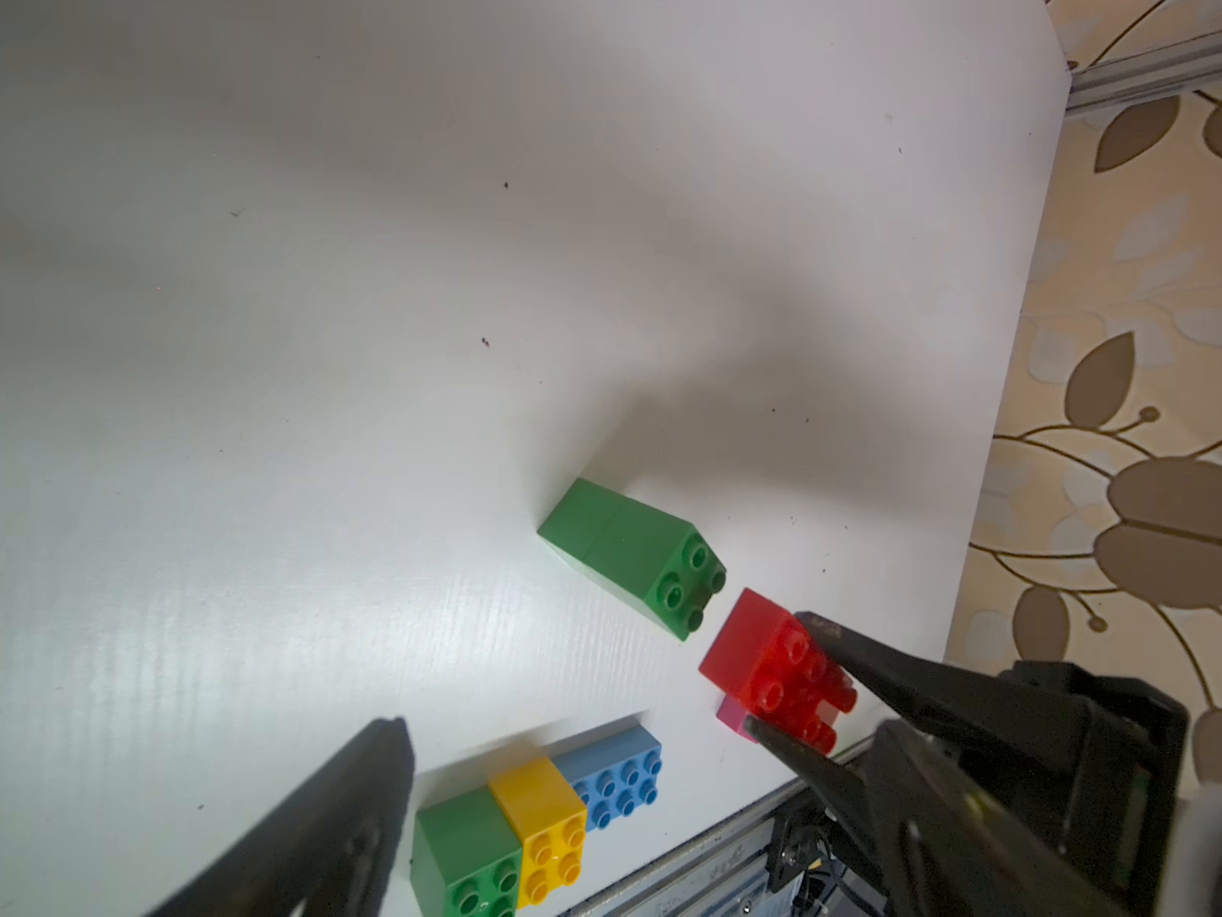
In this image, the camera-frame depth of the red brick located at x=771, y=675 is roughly 180 millimetres.
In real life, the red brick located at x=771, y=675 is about 55 millimetres long.
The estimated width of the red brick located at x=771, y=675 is 32 millimetres.
